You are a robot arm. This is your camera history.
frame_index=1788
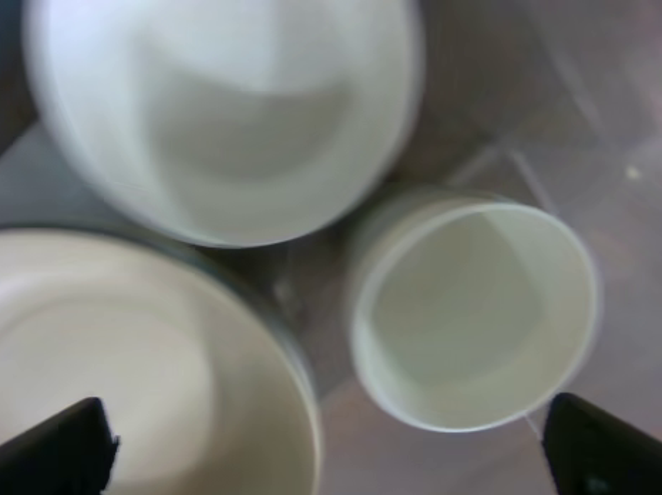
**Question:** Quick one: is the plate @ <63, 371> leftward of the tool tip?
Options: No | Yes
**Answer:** Yes

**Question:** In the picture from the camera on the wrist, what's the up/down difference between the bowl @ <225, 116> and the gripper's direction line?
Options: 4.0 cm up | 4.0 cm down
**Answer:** 4.0 cm up

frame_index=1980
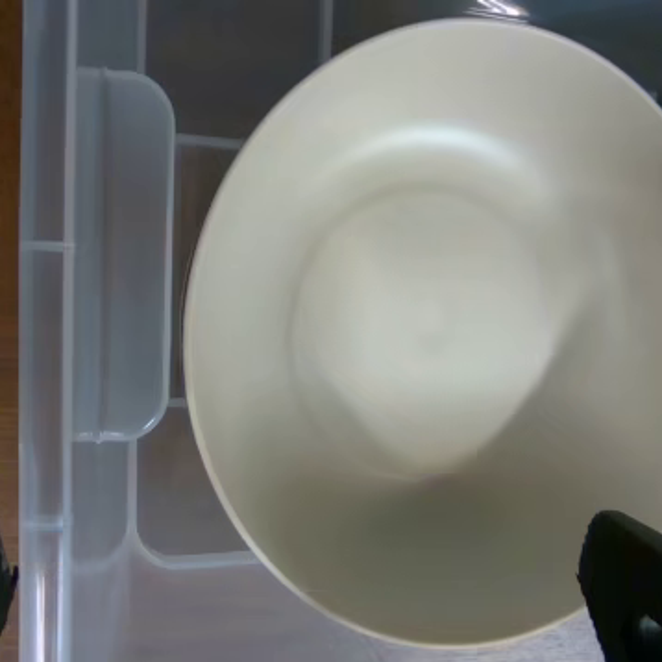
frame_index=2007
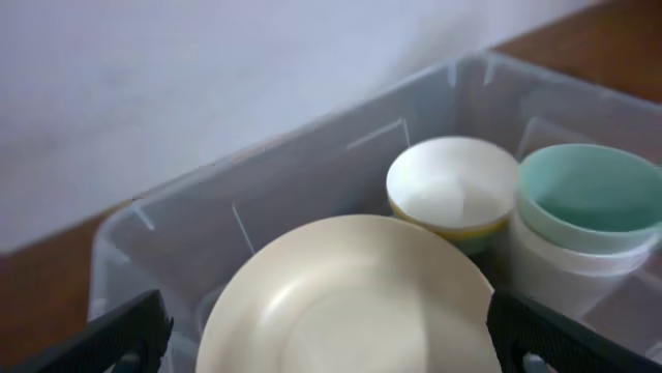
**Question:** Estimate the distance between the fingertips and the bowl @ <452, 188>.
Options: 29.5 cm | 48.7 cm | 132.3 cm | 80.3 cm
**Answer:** 29.5 cm

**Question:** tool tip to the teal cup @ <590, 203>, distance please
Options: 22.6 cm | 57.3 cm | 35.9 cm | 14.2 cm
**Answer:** 22.6 cm

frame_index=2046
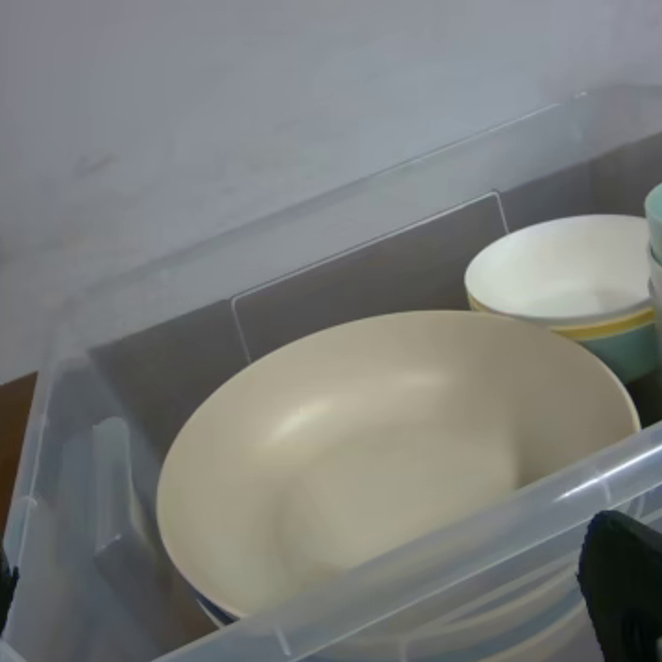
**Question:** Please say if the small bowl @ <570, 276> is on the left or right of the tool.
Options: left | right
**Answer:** right

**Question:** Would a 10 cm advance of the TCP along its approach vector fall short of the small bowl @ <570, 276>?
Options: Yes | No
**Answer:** Yes

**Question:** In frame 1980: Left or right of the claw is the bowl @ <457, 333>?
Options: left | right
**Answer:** right

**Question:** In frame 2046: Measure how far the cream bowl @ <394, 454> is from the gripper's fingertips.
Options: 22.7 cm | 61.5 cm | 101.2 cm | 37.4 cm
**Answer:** 22.7 cm

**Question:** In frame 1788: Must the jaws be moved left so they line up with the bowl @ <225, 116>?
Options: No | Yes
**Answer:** Yes

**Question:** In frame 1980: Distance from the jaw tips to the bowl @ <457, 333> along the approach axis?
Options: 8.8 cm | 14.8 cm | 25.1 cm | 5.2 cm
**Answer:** 14.8 cm

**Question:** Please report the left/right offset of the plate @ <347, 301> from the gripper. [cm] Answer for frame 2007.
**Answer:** 1.3 cm right

